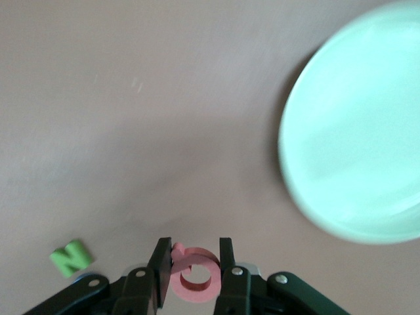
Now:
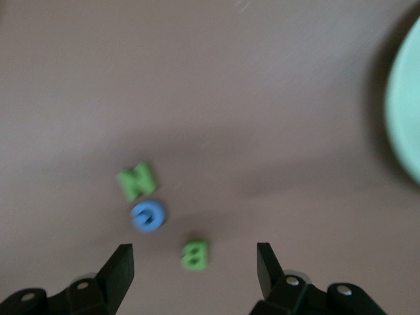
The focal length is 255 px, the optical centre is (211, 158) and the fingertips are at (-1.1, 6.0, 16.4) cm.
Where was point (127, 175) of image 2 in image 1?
[60, 254]
